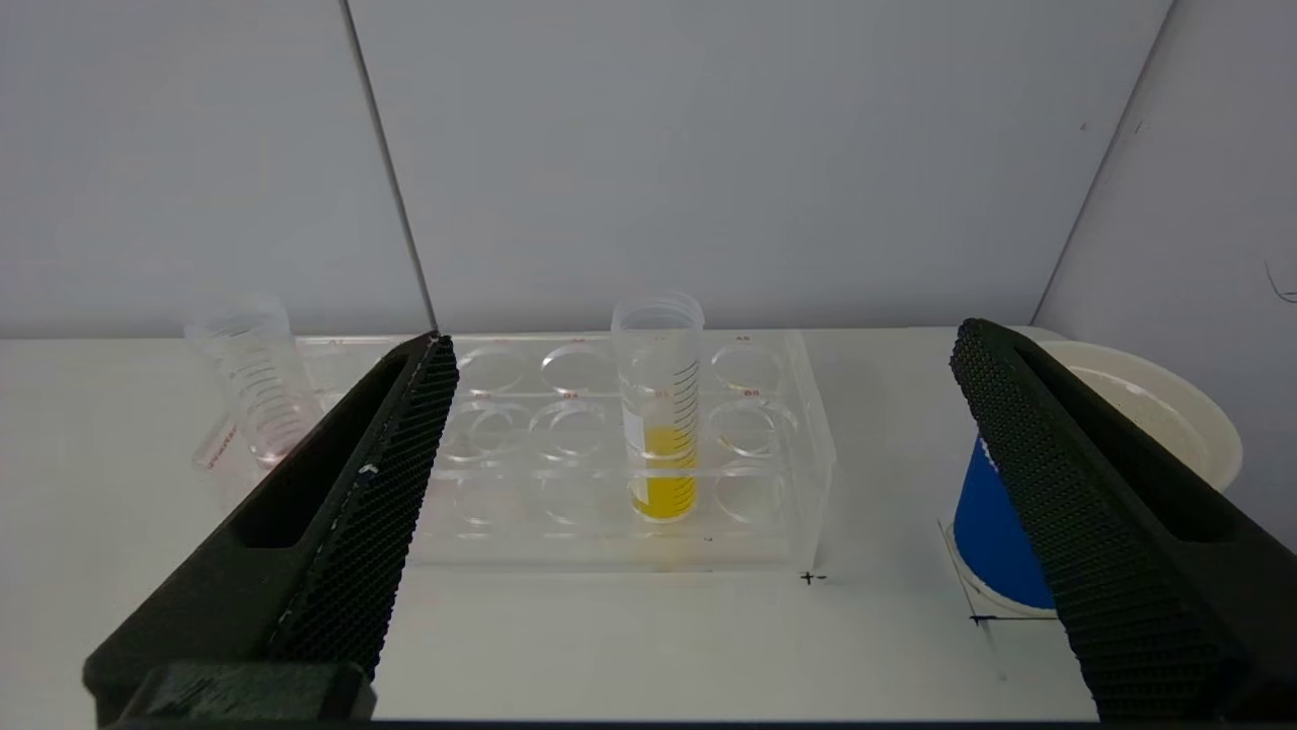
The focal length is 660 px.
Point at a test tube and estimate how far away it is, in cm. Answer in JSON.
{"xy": [669, 422], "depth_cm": 23.5}
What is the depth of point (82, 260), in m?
0.39
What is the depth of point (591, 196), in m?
0.37
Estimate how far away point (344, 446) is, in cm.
9.4
